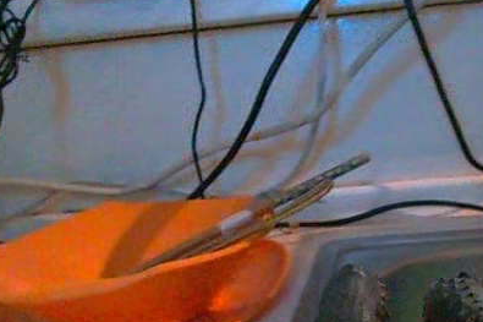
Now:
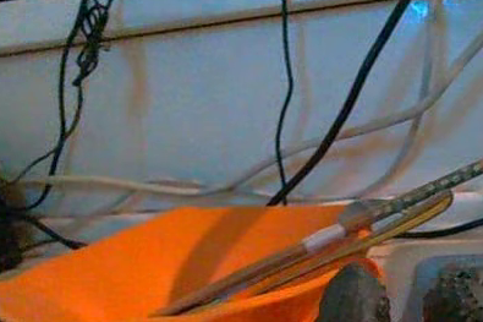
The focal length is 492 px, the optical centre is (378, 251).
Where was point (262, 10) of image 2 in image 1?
[176, 26]
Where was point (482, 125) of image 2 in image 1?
[373, 128]
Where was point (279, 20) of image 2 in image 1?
[190, 35]
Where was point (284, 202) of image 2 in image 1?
[202, 197]
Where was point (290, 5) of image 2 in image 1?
[200, 23]
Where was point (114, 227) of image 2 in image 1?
[37, 226]
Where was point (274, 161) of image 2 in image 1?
[191, 161]
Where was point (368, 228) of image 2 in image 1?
[271, 212]
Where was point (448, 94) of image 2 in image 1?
[342, 102]
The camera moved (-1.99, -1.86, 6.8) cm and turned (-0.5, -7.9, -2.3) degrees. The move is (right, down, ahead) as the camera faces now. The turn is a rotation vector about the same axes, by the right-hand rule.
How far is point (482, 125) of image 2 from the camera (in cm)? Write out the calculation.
Same point in image 1: (373, 128)
Lens distortion: small
With the camera's turn undone = (373, 128) rotated by (0.5, 7.9, 2.3) degrees = (446, 124)
Parallax in x = 446 - 482 = -36 px
Pixels from centre = 446 - 378 = 68 px
Depth = (focal length · move right - pixels from centre · move ahead) / parallax = (492 · (-1.99) - 68 · 6.8) / (-36) = (-979.08 - 462.4) / (-36) = -1441.48 / (-36) = 40.0 cm
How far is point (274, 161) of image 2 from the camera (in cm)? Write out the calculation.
Same point in image 1: (191, 161)
Lens distortion: small
With the camera's turn undone = (191, 161) rotated by (0.5, 7.9, 2.3) degrees = (269, 154)
Parallax in y = 154 - 161 = -7 px, too small to triangulate
Estimated depth ≈ 42.3 cm
